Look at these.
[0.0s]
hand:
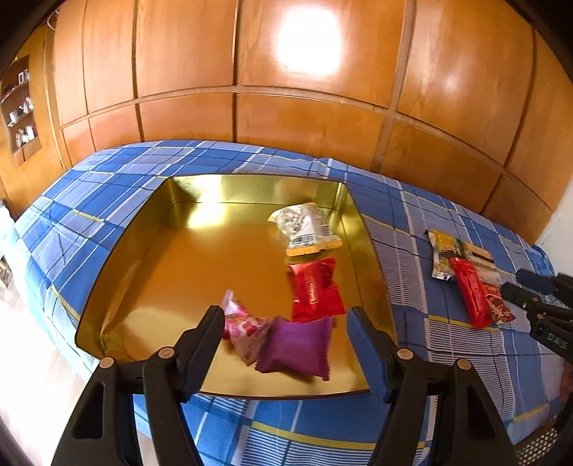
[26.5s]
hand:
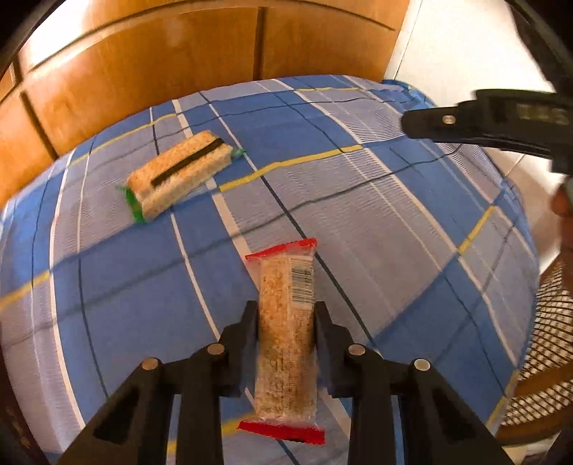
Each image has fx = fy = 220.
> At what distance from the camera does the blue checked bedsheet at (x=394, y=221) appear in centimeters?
~16.9 cm.
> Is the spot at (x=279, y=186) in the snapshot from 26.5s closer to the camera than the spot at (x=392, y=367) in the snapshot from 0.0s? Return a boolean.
False
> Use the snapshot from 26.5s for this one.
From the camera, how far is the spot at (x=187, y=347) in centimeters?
~10.9 cm.
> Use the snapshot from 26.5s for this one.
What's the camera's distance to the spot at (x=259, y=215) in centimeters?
~15.7 cm.
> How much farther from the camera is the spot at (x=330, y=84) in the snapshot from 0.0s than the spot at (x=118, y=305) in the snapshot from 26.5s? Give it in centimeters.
27.5 cm.
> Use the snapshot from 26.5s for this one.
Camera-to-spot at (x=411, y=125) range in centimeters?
~10.0 cm.
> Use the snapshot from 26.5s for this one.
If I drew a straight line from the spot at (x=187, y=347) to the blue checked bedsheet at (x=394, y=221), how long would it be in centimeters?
~17.9 cm.
